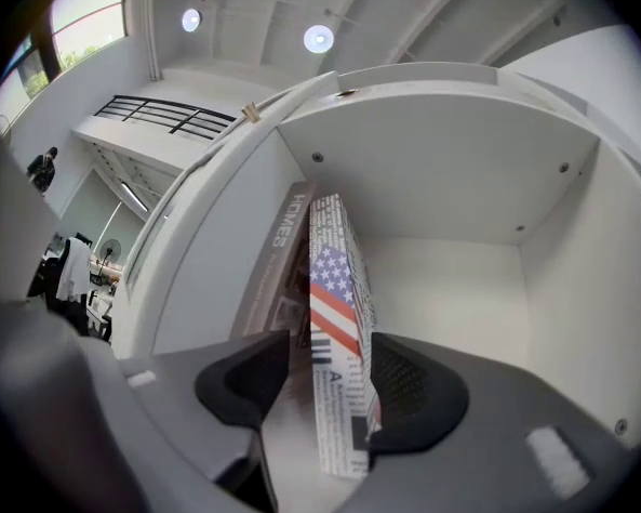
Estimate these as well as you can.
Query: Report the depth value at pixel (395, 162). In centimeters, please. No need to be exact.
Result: Around 17cm
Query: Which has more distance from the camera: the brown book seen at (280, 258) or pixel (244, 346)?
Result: The brown book seen at (280, 258)
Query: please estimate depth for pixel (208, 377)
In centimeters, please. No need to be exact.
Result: Around 4cm
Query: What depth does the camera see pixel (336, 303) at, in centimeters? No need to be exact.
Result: Around 12cm
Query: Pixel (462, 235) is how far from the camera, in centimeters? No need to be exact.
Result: Around 23cm
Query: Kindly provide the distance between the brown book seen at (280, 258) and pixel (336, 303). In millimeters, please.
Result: Around 74mm
